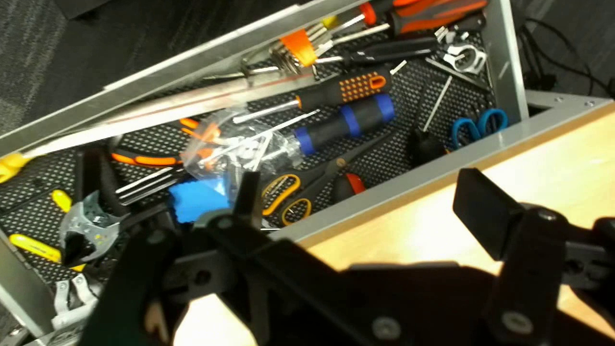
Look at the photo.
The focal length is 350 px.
In the actual world, pixel [47, 269] is how far from pixel [50, 224]?

approximately 6.4 cm

Depth check: which is nearer the camera, pixel [50, 224] or pixel [200, 65]?

pixel [200, 65]

Between pixel [90, 202] and pixel [200, 65], what's the distance?

approximately 19.5 cm

Can you tell how far pixel [47, 269] is from the camera?

approximately 44.1 cm

From the camera, how far is pixel [258, 146]?

approximately 42.9 cm

